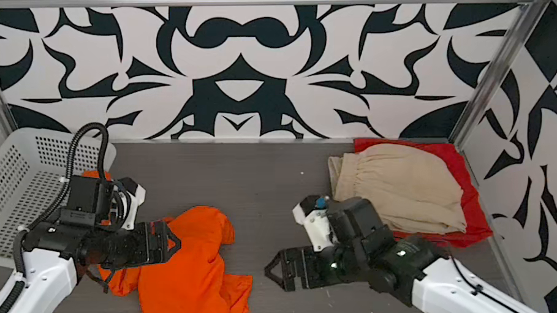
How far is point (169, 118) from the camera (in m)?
1.23
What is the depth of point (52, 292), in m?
0.54
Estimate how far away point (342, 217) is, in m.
0.65
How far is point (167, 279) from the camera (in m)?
0.92
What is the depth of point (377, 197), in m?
1.02
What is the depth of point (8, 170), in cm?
109.4
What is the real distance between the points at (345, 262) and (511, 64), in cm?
74.2
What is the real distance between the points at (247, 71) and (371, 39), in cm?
29.1
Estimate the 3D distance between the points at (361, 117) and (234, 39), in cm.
41.6
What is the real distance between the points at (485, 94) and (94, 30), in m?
0.95
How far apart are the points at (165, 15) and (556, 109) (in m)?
0.83
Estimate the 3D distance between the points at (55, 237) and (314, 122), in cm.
85.6
